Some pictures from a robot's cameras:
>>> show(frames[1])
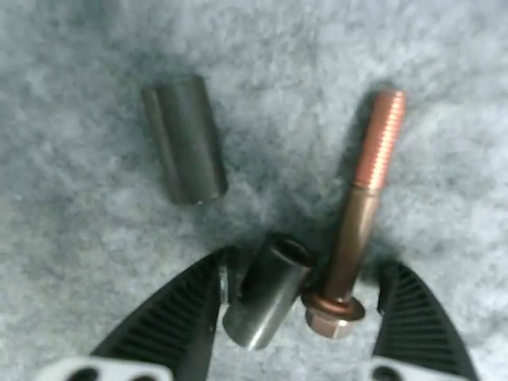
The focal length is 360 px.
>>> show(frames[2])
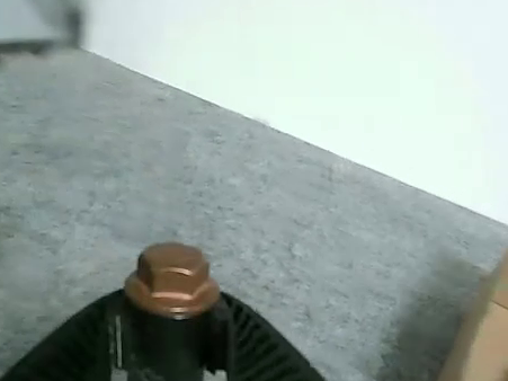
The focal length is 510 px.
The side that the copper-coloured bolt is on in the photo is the left.
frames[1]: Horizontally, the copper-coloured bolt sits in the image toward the right.
